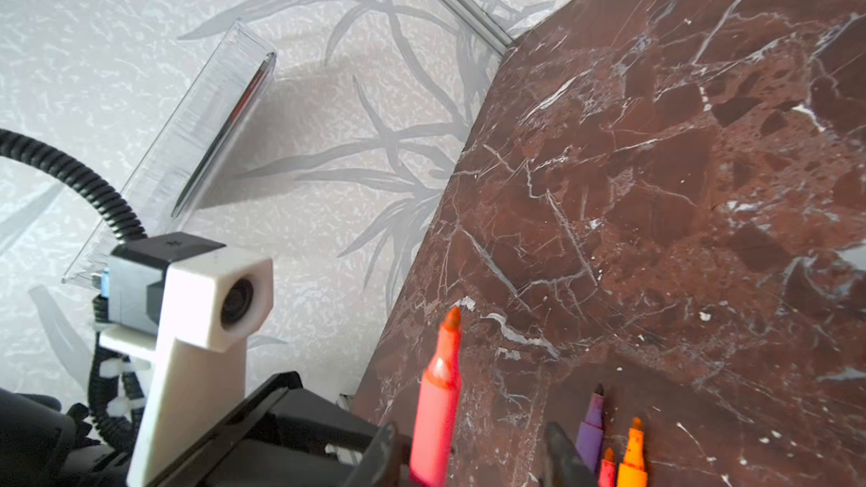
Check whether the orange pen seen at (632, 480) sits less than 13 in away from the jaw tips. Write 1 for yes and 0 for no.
1
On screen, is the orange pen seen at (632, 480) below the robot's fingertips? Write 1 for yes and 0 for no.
1.
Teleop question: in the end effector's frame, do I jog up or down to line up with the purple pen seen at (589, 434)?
It's down.
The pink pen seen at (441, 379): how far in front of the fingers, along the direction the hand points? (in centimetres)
Something like 3.1 cm.
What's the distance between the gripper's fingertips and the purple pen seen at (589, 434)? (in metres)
Around 0.181 m, I'd say.
